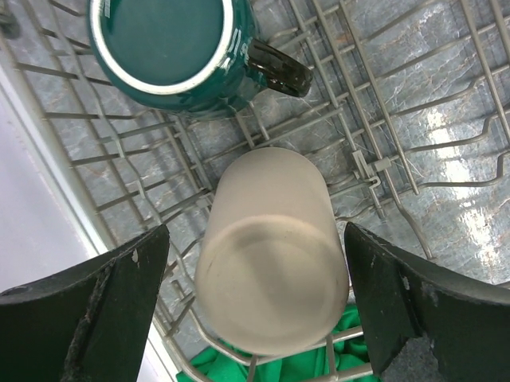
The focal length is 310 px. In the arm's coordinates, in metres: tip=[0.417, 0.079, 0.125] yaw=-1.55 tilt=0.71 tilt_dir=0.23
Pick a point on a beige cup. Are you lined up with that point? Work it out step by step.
Beige cup: pixel (271, 278)
Going straight down, the gripper lands at: (256, 230)
Error right in the image ≈ 0.012 m
Error up in the image ≈ -0.008 m
Image right, in the arm's axes = (cos(yaw), sin(yaw)) = (cos(-1.55), sin(-1.55)) = (0.021, -1.000)
Image up, in the arm's axes = (-sin(yaw), cos(yaw)) = (1.000, 0.021)
Move = error right * image right + error up * image up = 0.012 * (0.021, -1.000) + (-0.008) * (1.000, 0.021) = (-0.008, -0.012) m
Target = tip + move = (0.417, 0.079) + (-0.008, -0.012) = (0.409, 0.067) m
Length of the move = sqrt((-0.008)^2 + (-0.012)^2) = 0.014 m
Lined up (within 0.02 m)? 0.014 < 0.02, so yes
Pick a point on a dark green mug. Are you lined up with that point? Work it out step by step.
Dark green mug: pixel (167, 44)
Going straight down, the gripper lands at: (256, 230)
Error right in the image ≈ -0.044 m
Error up in the image ≈ 0.088 m
Image right, in the arm's axes = (cos(yaw), sin(yaw)) = (cos(-1.55), sin(-1.55)) = (0.021, -1.000)
Image up, in the arm's axes = (-sin(yaw), cos(yaw)) = (1.000, 0.021)
Move = error right * image right + error up * image up = -0.044 * (0.021, -1.000) + 0.088 * (1.000, 0.021) = (0.087, 0.046) m
Target = tip + move = (0.417, 0.079) + (0.087, 0.046) = (0.504, 0.125) m
Length of the move = sqrt(0.087^2 + 0.046^2) = 0.098 m
Lined up (within 0.02 m)? 0.098 >= 0.02, so no
